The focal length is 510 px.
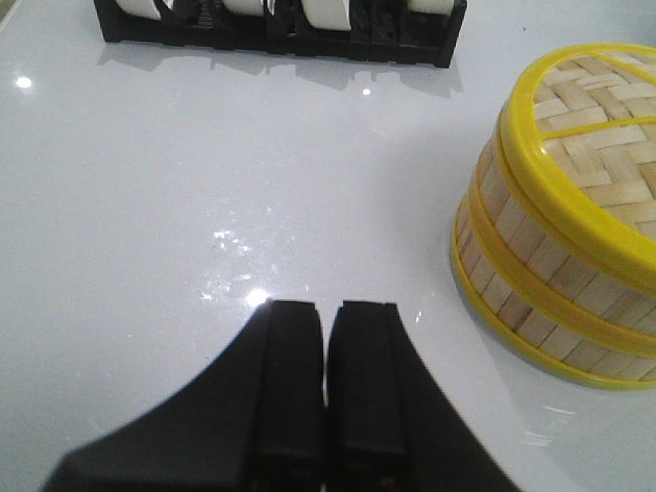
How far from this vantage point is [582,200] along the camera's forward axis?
291 mm

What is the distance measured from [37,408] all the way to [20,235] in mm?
152

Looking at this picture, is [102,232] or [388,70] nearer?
[102,232]

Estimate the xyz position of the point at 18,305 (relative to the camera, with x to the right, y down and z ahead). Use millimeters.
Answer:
(-228, 44, 382)

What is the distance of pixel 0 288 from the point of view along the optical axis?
390mm

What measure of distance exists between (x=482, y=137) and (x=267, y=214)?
25.0 cm

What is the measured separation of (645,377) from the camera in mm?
366

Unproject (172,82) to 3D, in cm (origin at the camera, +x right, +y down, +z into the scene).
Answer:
(-16.9, -17.8, 55.2)

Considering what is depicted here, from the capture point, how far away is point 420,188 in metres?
0.489

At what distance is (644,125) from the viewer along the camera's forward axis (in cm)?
31.0

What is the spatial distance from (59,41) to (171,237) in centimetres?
32.2

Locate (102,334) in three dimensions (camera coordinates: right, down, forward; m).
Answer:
(-0.162, 0.063, 0.374)

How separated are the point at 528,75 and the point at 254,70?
0.325 metres

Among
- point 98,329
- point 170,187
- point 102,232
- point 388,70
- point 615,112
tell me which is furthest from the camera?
point 388,70

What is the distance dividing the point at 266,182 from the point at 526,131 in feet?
0.786

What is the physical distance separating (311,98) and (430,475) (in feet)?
1.722

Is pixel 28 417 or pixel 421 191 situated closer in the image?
pixel 28 417

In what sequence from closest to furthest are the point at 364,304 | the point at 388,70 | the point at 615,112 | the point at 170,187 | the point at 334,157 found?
the point at 364,304, the point at 615,112, the point at 170,187, the point at 334,157, the point at 388,70

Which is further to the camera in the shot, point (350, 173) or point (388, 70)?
point (388, 70)

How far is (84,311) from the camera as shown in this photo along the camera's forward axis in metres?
0.384

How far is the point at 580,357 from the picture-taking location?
359mm

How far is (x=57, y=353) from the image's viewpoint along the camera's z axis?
1.191 ft

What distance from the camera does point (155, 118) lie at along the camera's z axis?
0.516m
